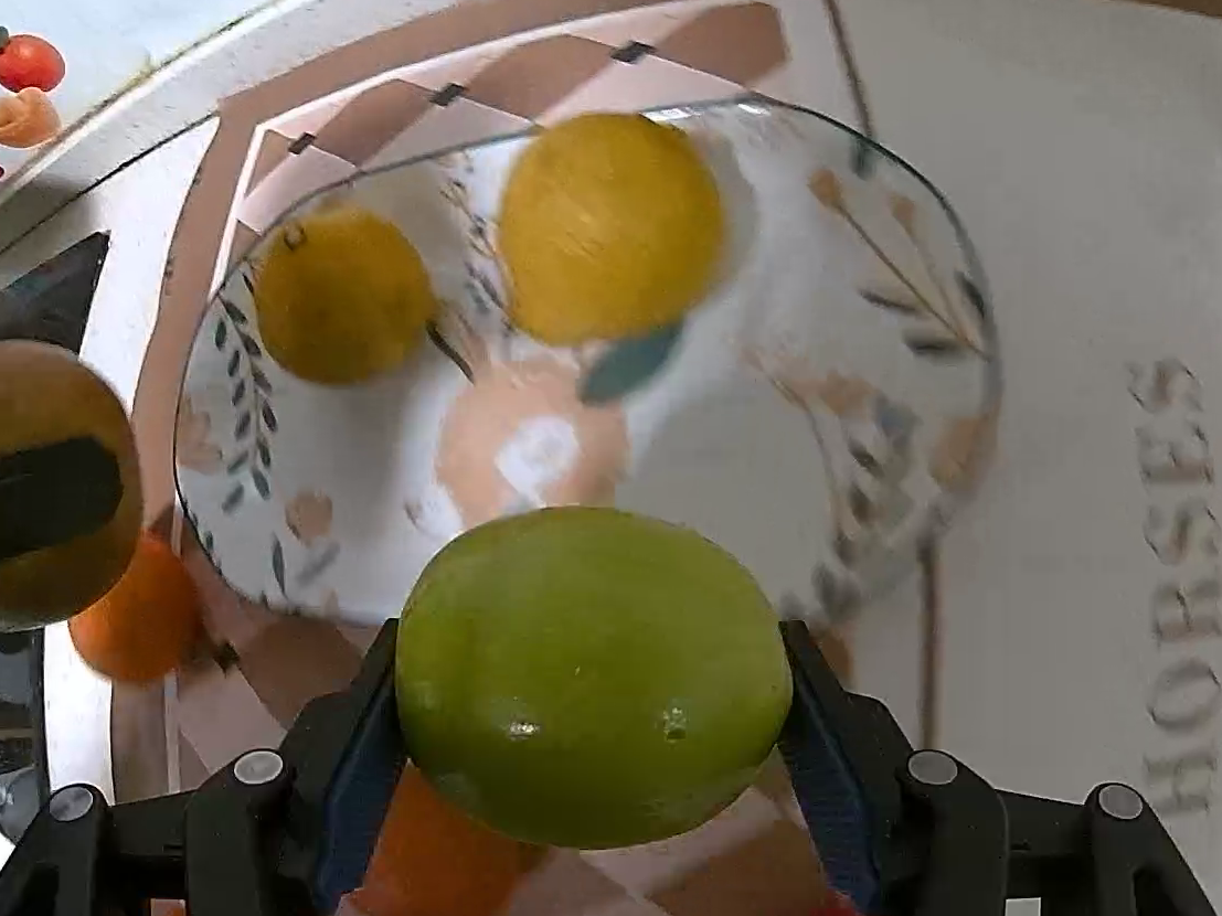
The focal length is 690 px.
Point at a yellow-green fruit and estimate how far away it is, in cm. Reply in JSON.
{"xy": [612, 217], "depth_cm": 15.5}
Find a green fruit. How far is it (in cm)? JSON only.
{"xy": [594, 685], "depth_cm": 8.3}
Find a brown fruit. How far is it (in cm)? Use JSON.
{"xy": [23, 372], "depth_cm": 10.5}
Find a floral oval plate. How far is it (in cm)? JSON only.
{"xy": [815, 417], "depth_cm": 18.4}
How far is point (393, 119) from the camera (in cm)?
27.4
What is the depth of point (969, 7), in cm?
20.2
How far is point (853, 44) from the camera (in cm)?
21.4
